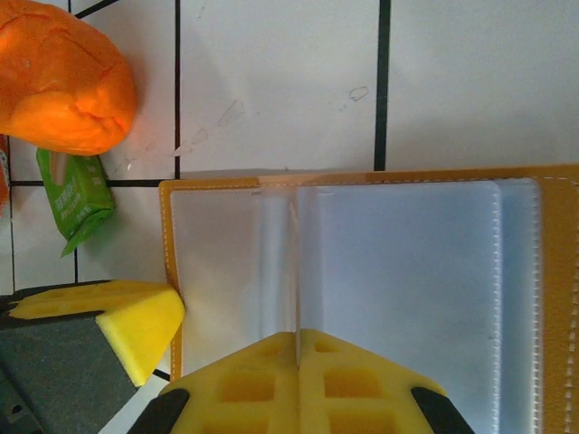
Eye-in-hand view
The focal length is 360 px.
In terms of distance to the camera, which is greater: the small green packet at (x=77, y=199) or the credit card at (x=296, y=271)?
small green packet
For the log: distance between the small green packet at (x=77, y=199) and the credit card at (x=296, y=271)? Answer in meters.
0.138
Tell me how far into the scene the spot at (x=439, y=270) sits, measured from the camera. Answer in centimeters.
10.3
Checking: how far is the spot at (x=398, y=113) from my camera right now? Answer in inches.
4.4
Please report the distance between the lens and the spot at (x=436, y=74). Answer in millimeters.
106
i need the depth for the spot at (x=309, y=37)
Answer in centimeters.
12.9
